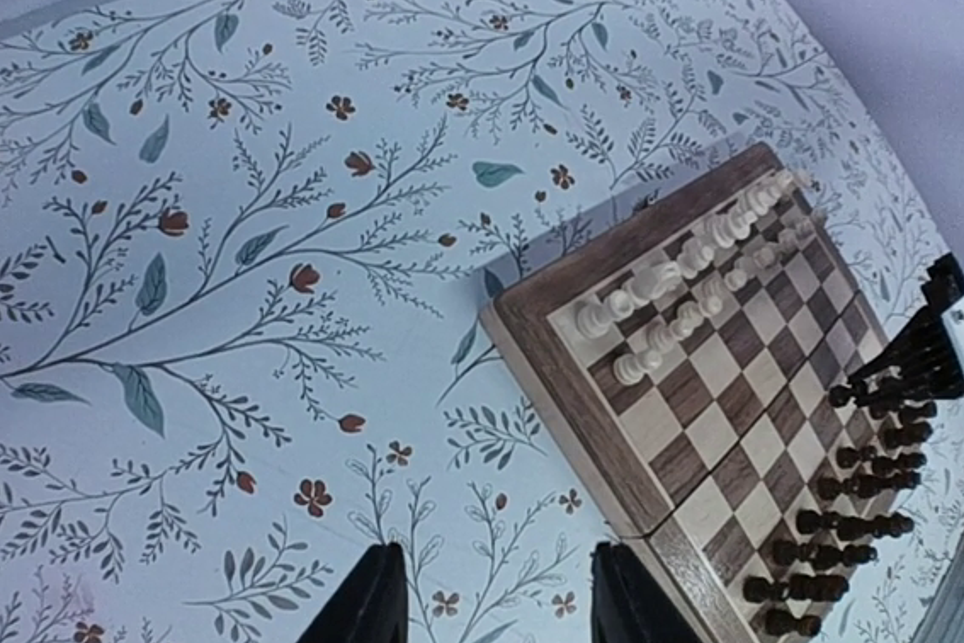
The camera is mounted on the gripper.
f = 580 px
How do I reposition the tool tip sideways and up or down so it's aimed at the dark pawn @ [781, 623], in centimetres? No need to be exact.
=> right by 16 and down by 20
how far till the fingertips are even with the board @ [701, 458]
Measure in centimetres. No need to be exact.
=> 16
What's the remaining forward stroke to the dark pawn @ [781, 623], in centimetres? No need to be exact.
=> 9
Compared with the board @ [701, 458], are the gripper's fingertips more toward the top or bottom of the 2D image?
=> bottom
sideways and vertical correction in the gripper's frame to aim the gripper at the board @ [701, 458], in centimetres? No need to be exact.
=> right by 11 and down by 13
